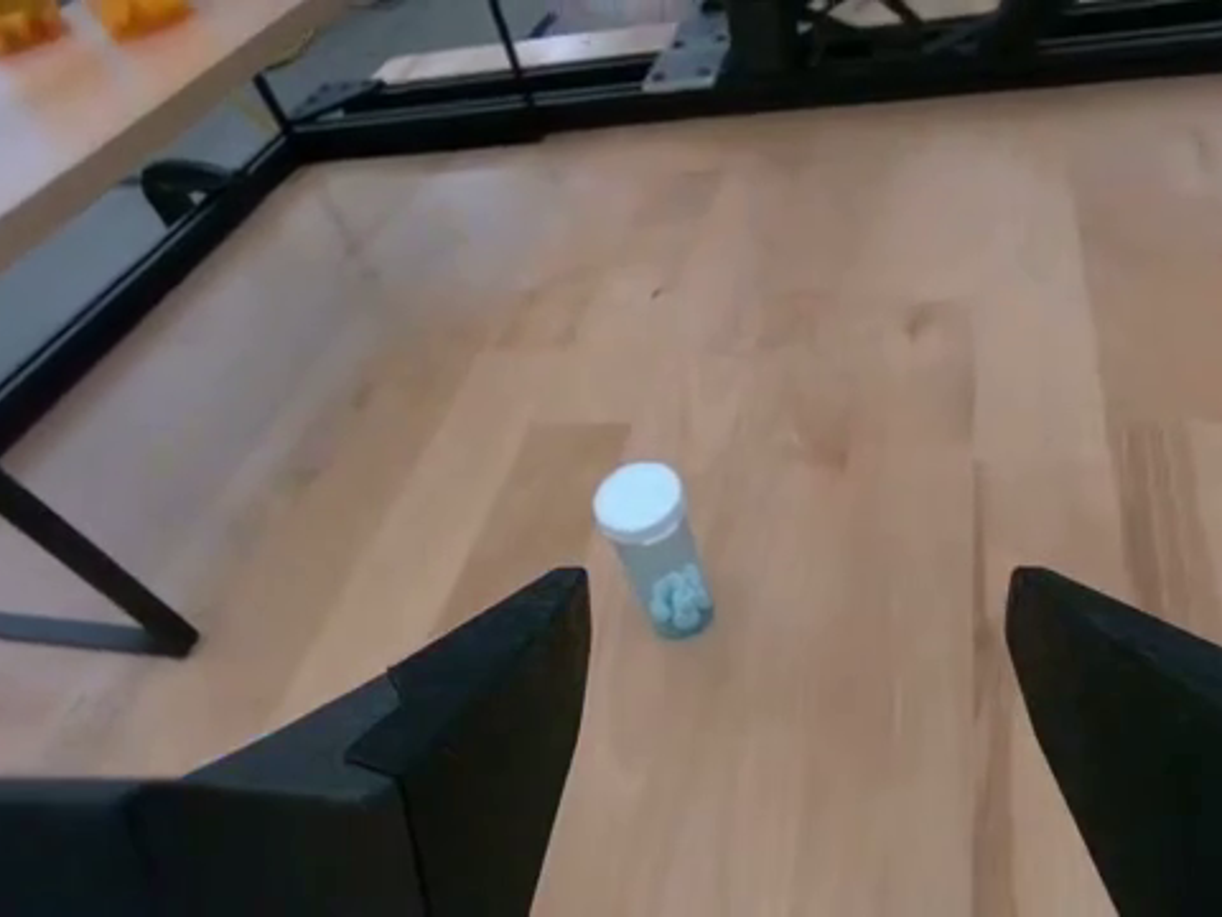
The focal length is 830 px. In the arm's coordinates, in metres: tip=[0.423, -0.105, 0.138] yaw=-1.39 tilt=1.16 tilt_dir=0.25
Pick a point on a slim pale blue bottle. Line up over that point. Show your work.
Slim pale blue bottle: at (642, 508)
Going straight down, the gripper lands: below the picture
Error right in the picture: about -0.045 m
Error up in the picture: about 0.096 m
Picture right, in the arm's axes = (cos(yaw), sin(yaw)) = (cos(-1.39), sin(-1.39)) = (0.180, -0.984)
Picture up, in the arm's axes = (-sin(yaw), cos(yaw)) = (0.984, 0.180)
Move = error right * picture right + error up * picture up = -0.045 * (0.180, -0.984) + 0.096 * (0.984, 0.180) = (0.086, 0.062) m
Goal = tip + move = (0.423, -0.105) + (0.086, 0.062) = (0.509, -0.043) m
Distance to move = sqrt(0.086^2 + 0.062^2) = 0.106 m
Lined up before moving (within 0.02 m)? 0.106 >= 0.02, so no
